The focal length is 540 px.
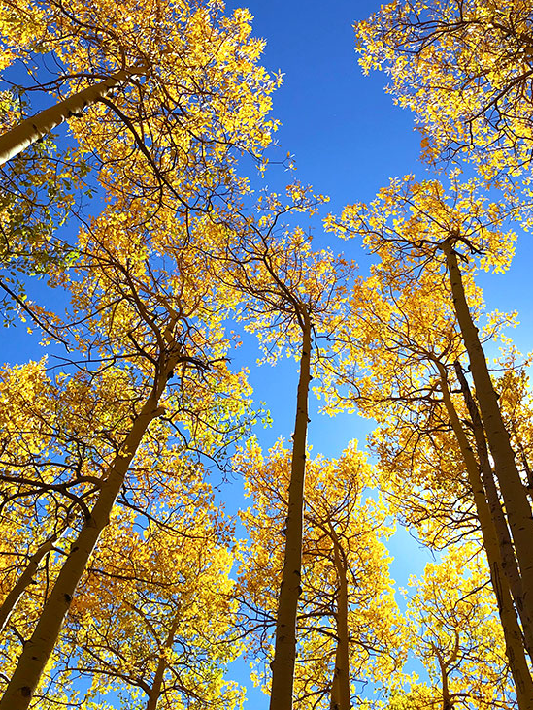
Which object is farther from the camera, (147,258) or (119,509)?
(119,509)

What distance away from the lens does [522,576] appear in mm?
3705

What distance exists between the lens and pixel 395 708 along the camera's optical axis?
41.8ft

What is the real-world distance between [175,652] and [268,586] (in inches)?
72.0

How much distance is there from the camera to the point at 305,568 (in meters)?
10.3

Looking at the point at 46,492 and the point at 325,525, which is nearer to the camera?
the point at 46,492

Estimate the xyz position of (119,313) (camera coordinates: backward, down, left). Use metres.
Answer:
(-7.88, -0.62, 2.12)

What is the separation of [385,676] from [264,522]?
3322mm

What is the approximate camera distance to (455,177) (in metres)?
8.08

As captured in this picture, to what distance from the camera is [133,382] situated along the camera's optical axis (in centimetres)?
773

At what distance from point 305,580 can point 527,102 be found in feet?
27.9

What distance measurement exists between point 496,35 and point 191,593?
9416 mm

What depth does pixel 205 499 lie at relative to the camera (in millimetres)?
9223

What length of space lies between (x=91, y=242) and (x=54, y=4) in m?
3.14

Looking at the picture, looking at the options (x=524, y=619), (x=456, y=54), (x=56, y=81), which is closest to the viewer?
(x=524, y=619)

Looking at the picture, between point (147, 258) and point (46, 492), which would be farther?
point (147, 258)

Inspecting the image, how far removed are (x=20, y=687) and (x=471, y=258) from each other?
736 centimetres

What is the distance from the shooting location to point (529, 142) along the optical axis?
246 inches

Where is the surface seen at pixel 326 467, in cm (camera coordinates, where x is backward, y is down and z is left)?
(-1096, 220, -121)

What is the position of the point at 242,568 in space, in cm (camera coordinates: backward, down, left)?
(-1032, 387, 43)

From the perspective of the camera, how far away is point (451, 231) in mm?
7758

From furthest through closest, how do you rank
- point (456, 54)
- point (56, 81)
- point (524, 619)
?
point (456, 54)
point (56, 81)
point (524, 619)

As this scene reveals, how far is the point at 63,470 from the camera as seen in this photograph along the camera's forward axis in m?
6.34
